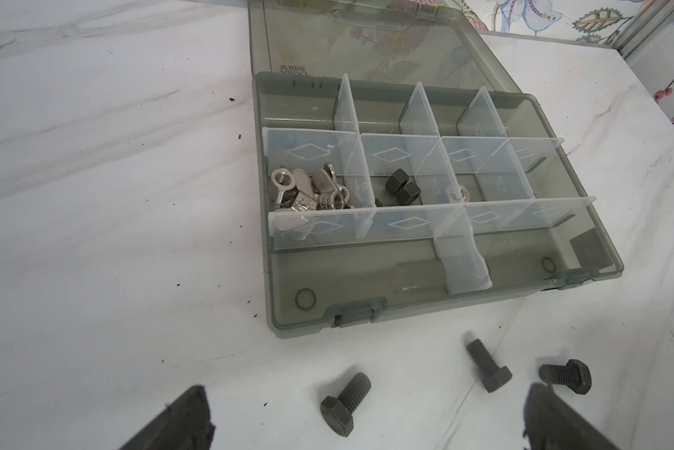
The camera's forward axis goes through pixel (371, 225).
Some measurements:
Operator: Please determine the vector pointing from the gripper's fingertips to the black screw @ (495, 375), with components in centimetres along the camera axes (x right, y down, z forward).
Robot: [9.4, 5.6, 14.3]
